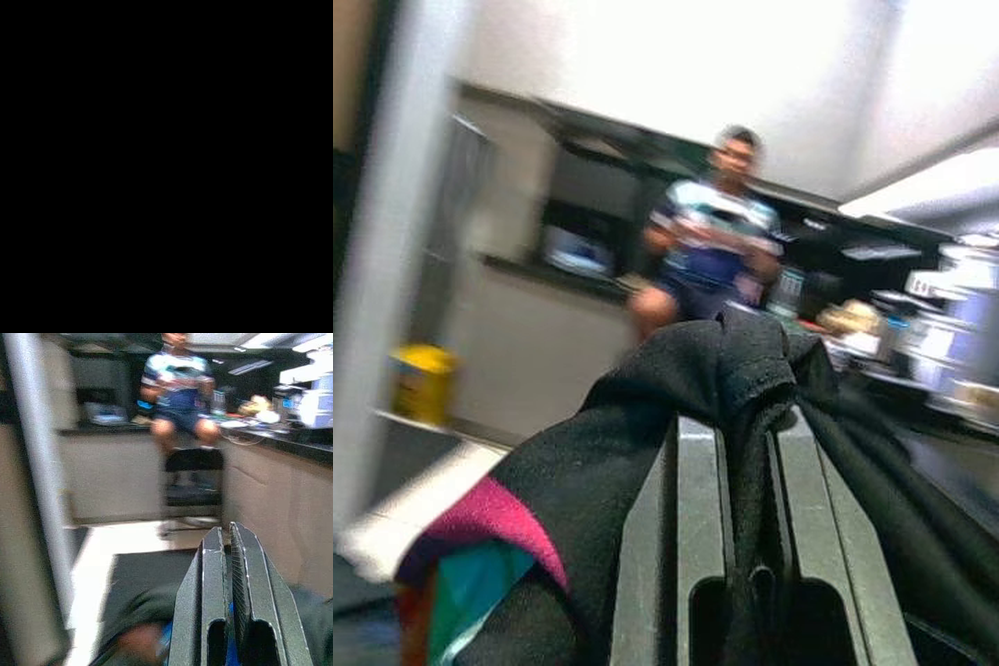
Is the point at (43, 643) in excess of 200 centimetres from the lens? Reply YES or NO.

NO

Along the viewing direction, how far away is the point at (207, 581)? Answer in a sentence.

The image puts the point at (207, 581) at a depth of 7.7 centimetres.

What's the distance from my viewpoint to the point at (238, 542)? Answer in a sentence.

The camera's distance to the point at (238, 542) comes out to 9.4 centimetres.

Length of the straight line joining the point at (43, 643) and the point at (238, 542)? Answer in a sentence.

From the point at (43, 643) to the point at (238, 542) it is 108.3 centimetres.

camera to the point at (186, 614) distance pls
Answer in a sentence.

From the lens, the point at (186, 614) is about 7.3 centimetres away.

How much distance separates the camera from the point at (16, 549)? Tell me briefly.

The point at (16, 549) is at a depth of 86.8 centimetres.

what's the real distance the point at (37, 494) to the point at (12, 491)
Answer in a sentence.

In the real scene, the point at (37, 494) and the point at (12, 491) are separated by 8.1 centimetres, point to point.

If I'm looking through this camera, how far away is the point at (37, 494)? Answer in a sentence.

The camera sees the point at (37, 494) at a depth of 93.8 centimetres.

